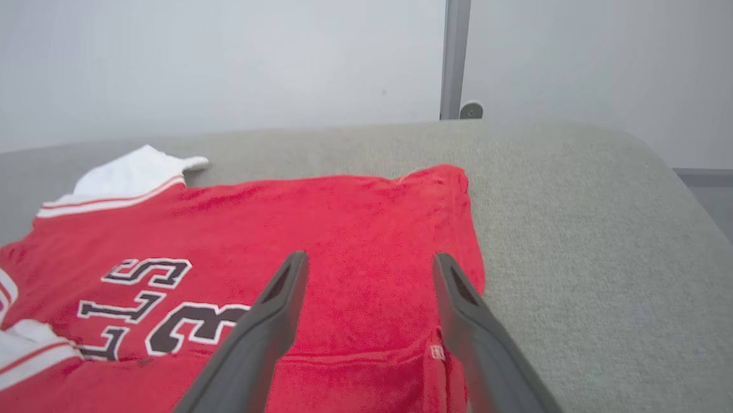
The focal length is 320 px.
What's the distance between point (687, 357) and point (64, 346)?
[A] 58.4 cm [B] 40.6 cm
B
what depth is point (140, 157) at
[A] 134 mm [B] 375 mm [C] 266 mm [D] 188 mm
B
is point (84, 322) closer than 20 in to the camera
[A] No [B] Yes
B
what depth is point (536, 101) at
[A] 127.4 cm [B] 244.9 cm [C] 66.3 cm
C
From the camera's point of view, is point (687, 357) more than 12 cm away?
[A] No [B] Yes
B
